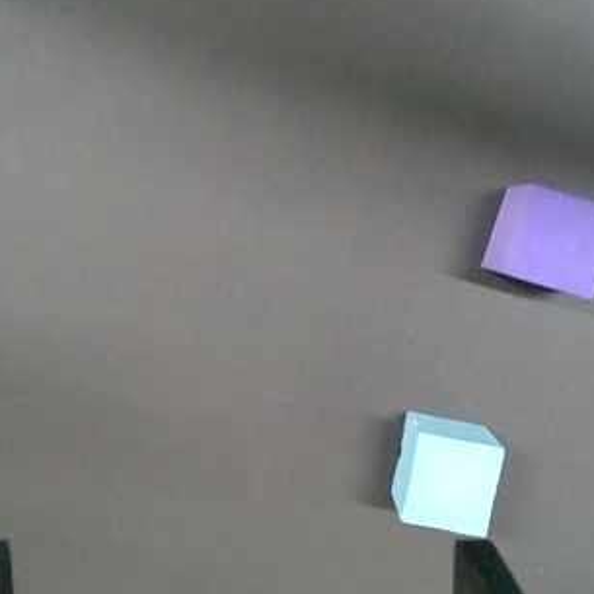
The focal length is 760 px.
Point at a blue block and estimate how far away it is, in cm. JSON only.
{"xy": [446, 478], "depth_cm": 49.8}
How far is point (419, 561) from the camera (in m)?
0.56
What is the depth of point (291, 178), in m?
0.54
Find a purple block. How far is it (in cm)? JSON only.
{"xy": [550, 240], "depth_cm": 48.0}
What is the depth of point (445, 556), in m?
0.56
